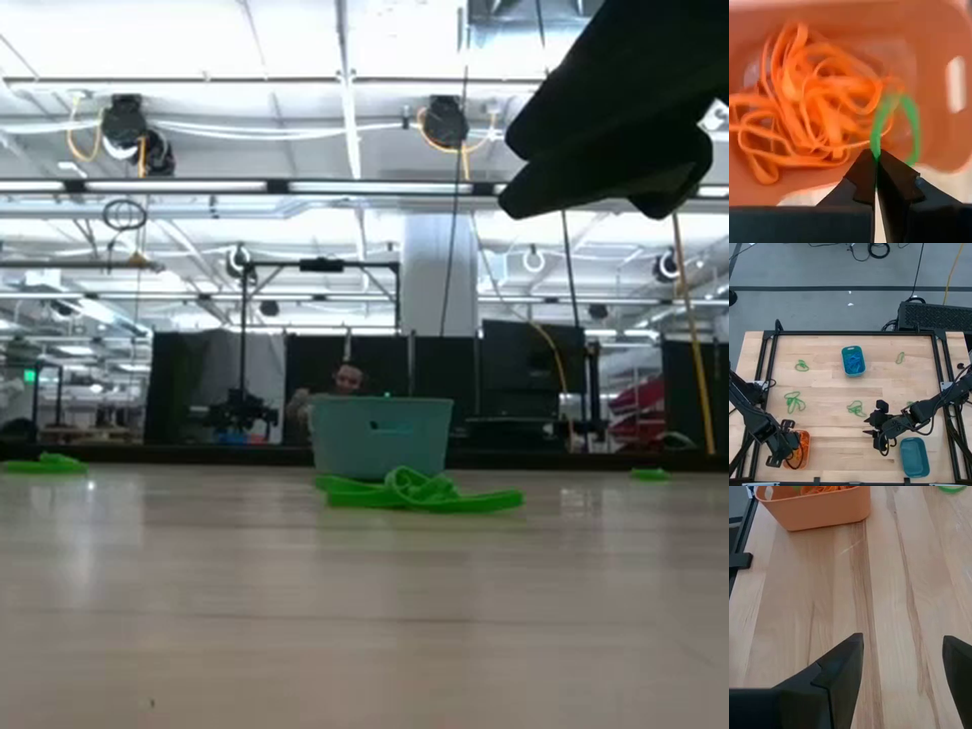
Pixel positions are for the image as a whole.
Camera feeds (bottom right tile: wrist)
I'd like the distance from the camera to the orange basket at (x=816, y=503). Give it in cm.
Roughly 29.1 cm

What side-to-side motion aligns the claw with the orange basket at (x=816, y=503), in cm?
9.7 cm left

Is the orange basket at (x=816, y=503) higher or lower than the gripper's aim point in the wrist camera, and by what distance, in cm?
7.4 cm up

